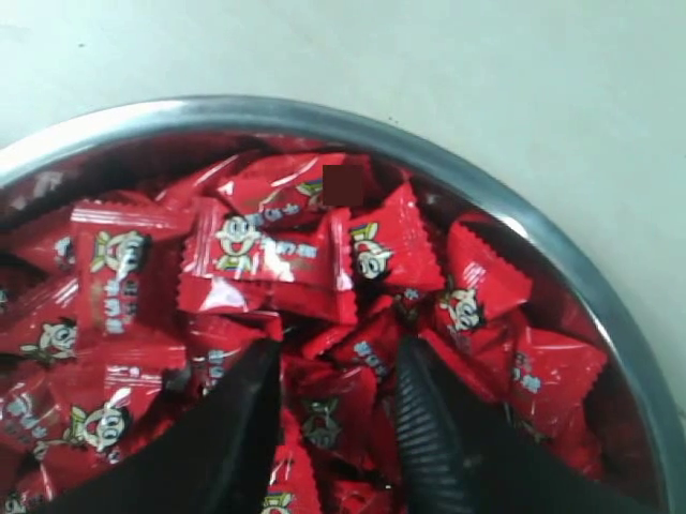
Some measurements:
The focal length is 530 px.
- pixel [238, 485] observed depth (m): 0.07
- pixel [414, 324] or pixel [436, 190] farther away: pixel [414, 324]
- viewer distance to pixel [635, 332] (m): 0.13
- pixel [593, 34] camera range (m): 0.16
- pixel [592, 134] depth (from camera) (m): 0.16
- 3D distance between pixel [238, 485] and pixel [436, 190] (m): 0.08
